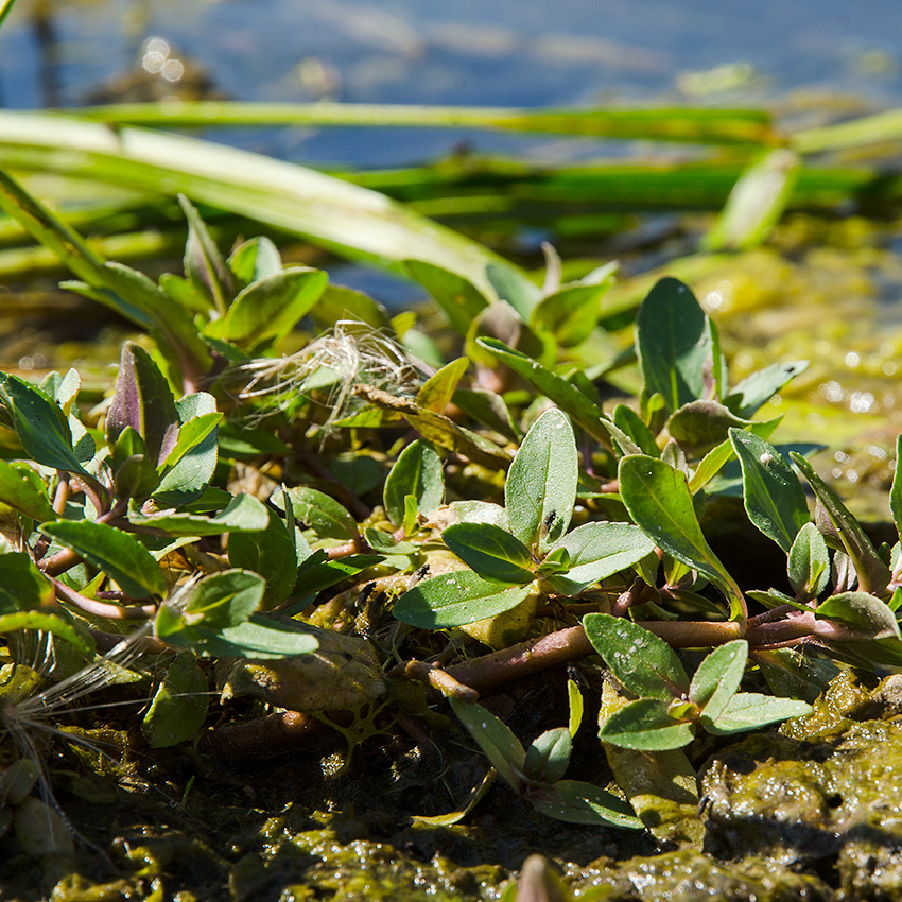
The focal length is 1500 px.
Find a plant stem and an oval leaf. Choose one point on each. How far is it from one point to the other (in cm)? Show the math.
Plant stem: at (579, 647), depth ≈ 15.8 cm
Oval leaf: at (456, 601), depth ≈ 15.5 cm
Gap in the image plane ≈ 1.4 cm
Depth gap = 15.8 − 15.5 = 0.3 cm
Distance = √(gap in the image plane² + depth gap²) = √(1.4² + 0.3²) = 1.4 cm
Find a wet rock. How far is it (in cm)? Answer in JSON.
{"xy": [311, 676], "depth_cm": 15.4}
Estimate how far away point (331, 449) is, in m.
0.196
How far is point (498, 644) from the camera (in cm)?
16.4
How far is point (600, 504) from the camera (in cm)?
17.9
